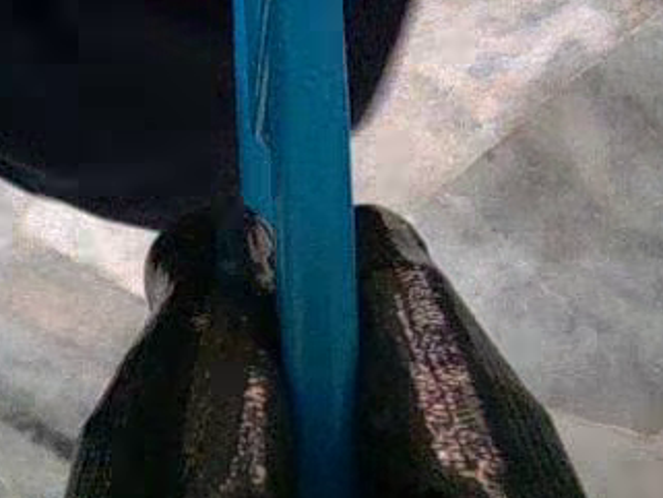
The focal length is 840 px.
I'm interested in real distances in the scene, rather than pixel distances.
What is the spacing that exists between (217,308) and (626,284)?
80.8cm

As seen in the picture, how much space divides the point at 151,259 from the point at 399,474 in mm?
33

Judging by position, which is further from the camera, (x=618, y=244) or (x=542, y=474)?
(x=618, y=244)

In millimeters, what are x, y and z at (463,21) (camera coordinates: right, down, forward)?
(146, -253, 931)

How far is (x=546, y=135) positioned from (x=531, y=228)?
0.110 m

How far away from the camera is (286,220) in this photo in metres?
0.070

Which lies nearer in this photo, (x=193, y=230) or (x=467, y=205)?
(x=193, y=230)

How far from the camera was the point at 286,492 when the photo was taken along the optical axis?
6.1 cm

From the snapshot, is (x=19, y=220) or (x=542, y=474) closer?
(x=542, y=474)

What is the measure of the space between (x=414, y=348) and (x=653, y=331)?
799mm

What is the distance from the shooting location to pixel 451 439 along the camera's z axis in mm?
61

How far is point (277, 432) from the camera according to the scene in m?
0.063

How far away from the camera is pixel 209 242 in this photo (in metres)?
0.078

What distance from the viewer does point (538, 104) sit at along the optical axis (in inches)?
35.20

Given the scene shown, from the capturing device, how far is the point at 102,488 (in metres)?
0.060

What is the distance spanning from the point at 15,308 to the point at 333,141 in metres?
0.749

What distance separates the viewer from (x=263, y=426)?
2.45 inches

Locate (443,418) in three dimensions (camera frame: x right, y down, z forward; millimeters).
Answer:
(8, 12, 63)

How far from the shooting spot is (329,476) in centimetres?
6.6

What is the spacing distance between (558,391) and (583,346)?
51mm

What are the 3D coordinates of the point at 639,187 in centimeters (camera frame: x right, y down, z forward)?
(31.0, -6.3, 86.4)
